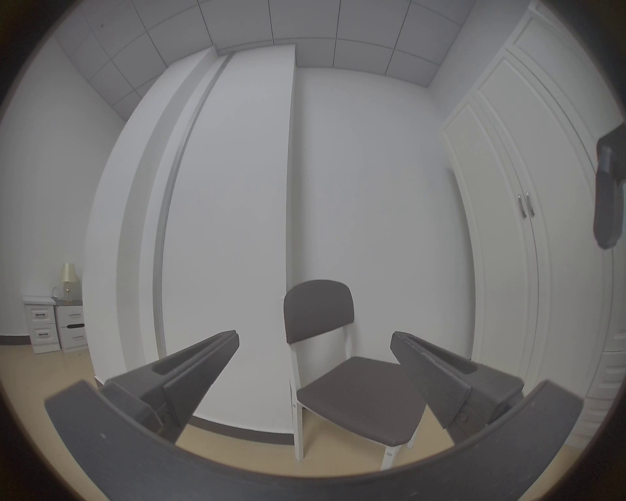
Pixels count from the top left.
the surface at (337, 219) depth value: 96.8 cm
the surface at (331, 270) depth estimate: 92.5 cm
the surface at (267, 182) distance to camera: 69.8 cm
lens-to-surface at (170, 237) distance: 65.4 cm
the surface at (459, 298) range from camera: 90.7 cm
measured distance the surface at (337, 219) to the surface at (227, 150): 70.6 cm
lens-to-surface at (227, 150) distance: 72.4 cm
